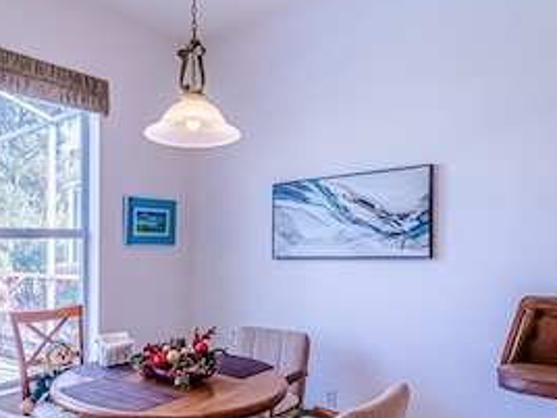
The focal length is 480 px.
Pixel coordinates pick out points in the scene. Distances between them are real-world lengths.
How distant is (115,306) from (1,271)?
841 mm

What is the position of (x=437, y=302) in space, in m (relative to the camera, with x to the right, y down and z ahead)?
(0.86, 0.56, 2.92)

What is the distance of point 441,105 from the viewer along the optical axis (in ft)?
9.92

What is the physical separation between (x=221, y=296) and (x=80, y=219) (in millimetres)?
1237

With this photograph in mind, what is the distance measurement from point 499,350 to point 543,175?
92cm

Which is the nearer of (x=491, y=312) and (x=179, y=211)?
(x=491, y=312)

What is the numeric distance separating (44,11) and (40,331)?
1.96 m

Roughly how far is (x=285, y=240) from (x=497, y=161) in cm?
131

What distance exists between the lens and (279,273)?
3.44 meters

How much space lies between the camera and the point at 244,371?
7.13 feet

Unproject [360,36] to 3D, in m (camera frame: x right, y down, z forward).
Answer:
(0.46, -1.06, 3.30)

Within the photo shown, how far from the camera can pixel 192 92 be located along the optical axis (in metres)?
2.16

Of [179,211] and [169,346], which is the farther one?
[179,211]

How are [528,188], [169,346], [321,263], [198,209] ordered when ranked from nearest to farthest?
1. [169,346]
2. [528,188]
3. [321,263]
4. [198,209]

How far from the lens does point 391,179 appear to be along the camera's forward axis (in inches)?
121

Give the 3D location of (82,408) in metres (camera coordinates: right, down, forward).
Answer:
(-0.71, 0.72, 1.56)

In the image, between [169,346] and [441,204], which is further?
[441,204]

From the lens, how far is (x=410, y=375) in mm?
2951

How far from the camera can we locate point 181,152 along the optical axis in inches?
151

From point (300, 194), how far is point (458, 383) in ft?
4.83

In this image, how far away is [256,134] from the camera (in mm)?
3635

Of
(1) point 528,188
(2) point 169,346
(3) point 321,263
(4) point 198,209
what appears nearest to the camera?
(2) point 169,346

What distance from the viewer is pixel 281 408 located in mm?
2439
